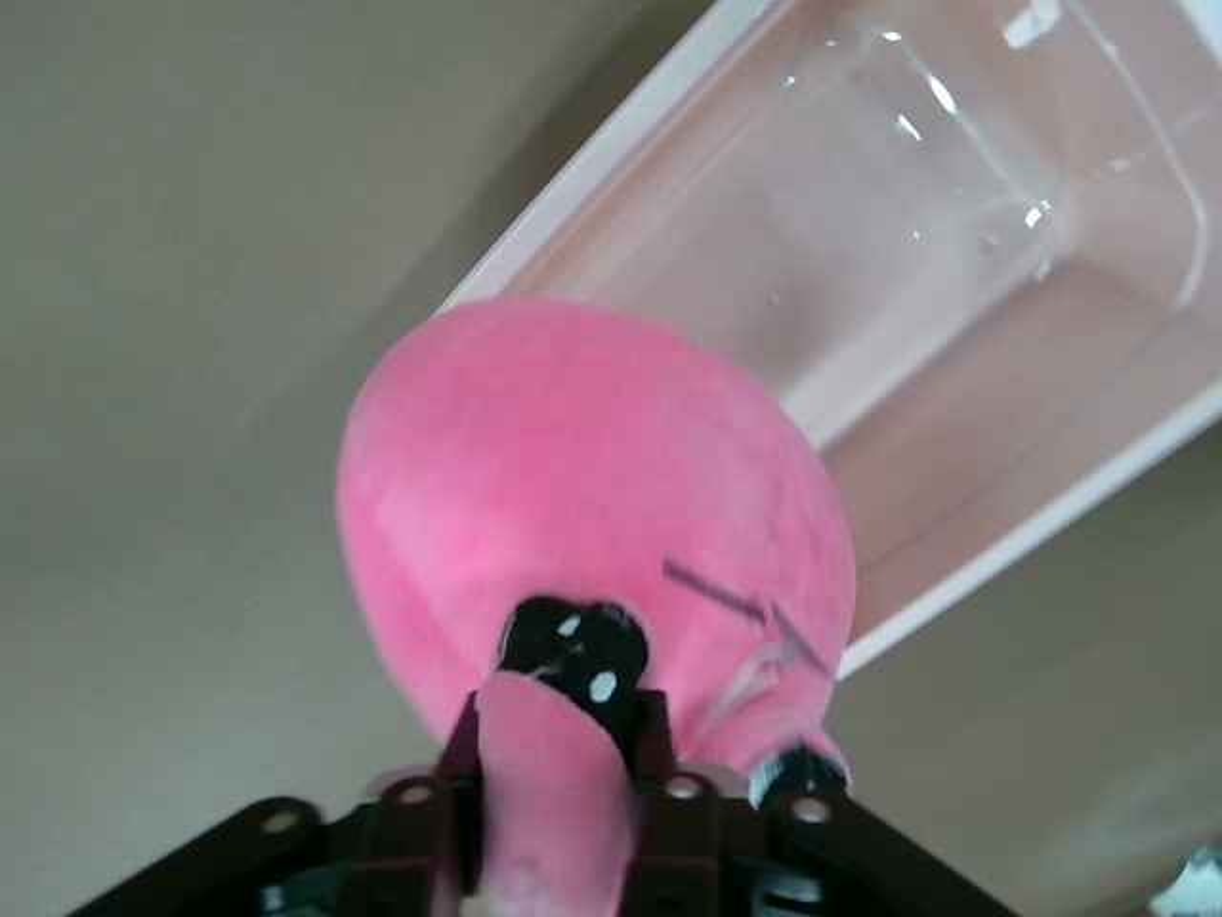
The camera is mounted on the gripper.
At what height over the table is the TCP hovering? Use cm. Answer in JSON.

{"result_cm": 28.6}

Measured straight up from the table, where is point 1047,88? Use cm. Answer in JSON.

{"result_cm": 2.7}

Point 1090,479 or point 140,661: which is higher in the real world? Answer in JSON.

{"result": "point 1090,479"}

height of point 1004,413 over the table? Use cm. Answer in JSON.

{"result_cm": 6.5}

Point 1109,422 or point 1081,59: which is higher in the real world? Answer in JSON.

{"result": "point 1109,422"}

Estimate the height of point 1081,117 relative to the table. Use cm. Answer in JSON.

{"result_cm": 3.6}

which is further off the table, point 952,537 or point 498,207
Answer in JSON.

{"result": "point 952,537"}

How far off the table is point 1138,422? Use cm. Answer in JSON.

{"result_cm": 12.7}

